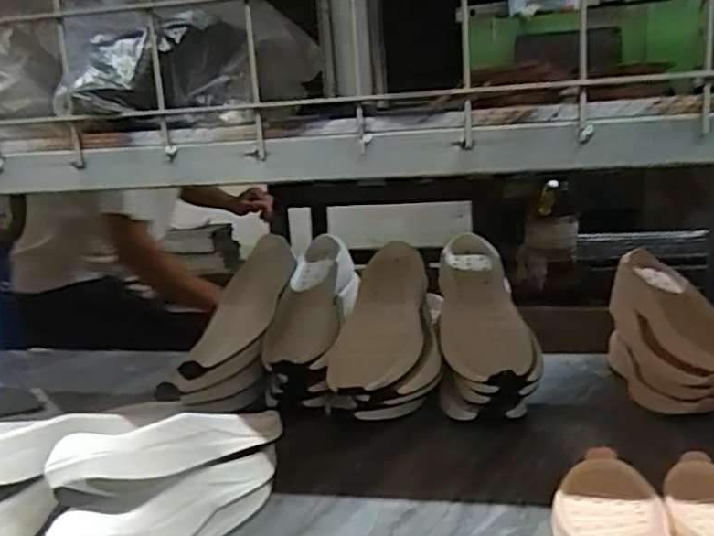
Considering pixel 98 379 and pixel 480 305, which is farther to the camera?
pixel 98 379

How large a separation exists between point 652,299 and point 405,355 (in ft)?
1.158

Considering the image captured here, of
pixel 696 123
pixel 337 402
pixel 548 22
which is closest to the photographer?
pixel 696 123

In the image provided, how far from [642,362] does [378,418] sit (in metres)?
0.353

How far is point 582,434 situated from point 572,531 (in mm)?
221

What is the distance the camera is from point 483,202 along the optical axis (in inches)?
72.09

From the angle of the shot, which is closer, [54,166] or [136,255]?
[54,166]

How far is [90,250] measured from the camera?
147.5cm

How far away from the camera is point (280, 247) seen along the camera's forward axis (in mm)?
995

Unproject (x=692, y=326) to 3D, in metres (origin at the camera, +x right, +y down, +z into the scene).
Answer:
(0.434, 0.075, 0.827)

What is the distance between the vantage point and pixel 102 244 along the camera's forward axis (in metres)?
1.466

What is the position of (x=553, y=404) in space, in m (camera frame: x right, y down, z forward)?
(0.263, 0.183, 0.864)

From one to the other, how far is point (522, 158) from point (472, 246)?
1.982ft

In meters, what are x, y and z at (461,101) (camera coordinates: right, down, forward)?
(0.063, -0.100, 0.391)

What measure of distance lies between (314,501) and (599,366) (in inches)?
19.82

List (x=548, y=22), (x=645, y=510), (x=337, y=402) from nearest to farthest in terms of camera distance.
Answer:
(x=645, y=510) → (x=337, y=402) → (x=548, y=22)

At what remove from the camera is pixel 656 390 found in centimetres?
81.1

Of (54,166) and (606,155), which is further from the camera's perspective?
(54,166)

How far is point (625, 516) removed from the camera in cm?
58.3

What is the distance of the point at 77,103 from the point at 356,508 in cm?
45.8

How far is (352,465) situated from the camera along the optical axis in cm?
84.3

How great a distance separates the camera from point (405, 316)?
2.942ft

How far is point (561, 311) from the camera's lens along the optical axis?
1.655 m
